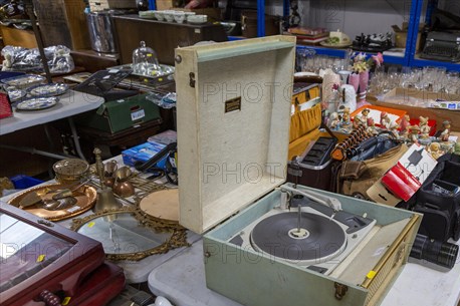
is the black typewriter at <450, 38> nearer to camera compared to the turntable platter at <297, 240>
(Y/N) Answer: N
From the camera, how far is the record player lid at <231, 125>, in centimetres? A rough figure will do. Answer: Maybe 121 cm.
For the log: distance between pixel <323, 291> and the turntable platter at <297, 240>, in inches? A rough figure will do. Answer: ~7 in
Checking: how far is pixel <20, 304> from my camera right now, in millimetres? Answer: About 1012 mm from the camera.
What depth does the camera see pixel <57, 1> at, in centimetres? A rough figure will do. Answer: Depth: 326 cm.
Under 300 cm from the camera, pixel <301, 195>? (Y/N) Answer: Y
